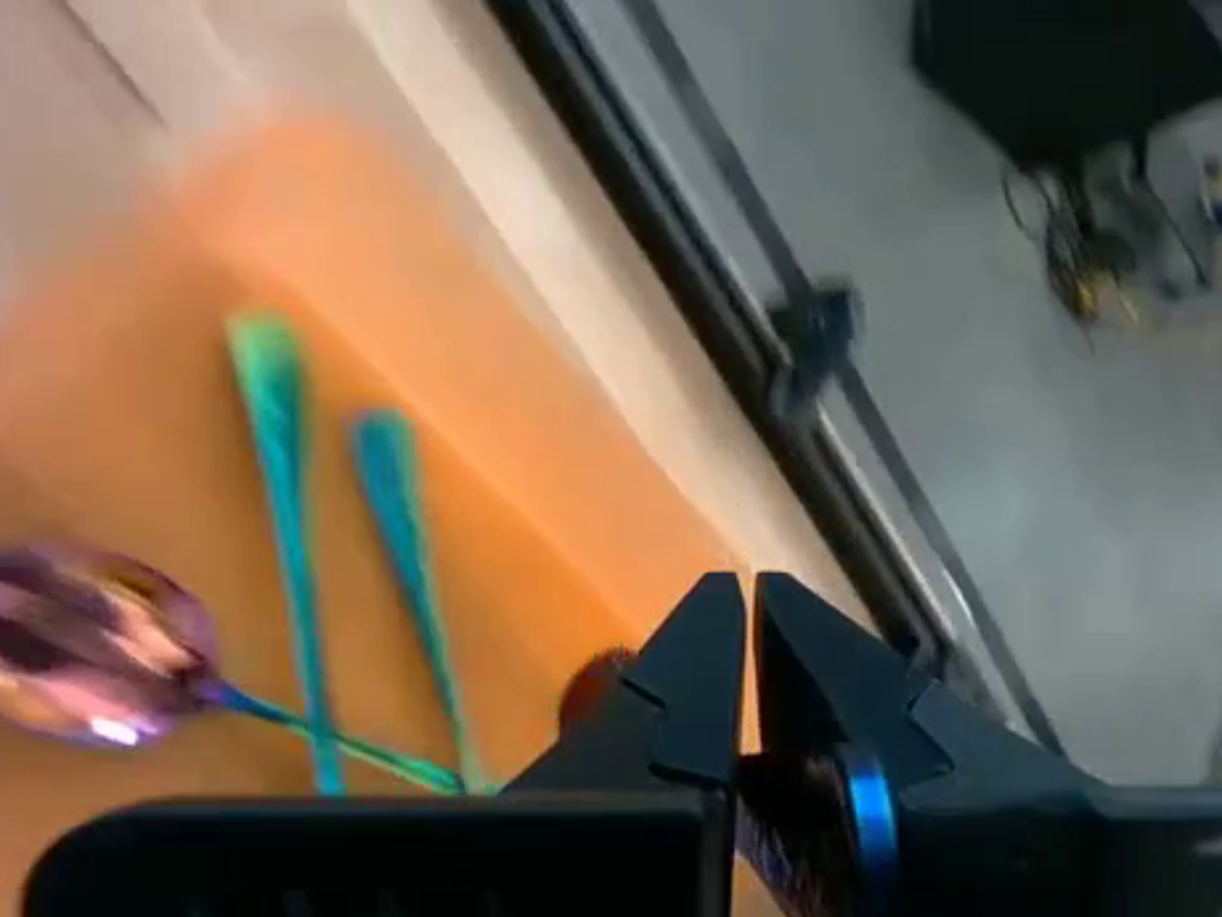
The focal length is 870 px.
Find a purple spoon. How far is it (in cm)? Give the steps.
Pixel: (54, 650)
Edges: (113, 555), (113, 746)
Apparent size = 746 − 555 = 191 px
Physical size ≈ 4.4 cm
Distance = focal length × physical size / apparent size = 870 × 4.4 / 191 = 20.0 cm
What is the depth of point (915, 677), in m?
0.08
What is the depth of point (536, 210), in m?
0.32
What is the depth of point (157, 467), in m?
0.23
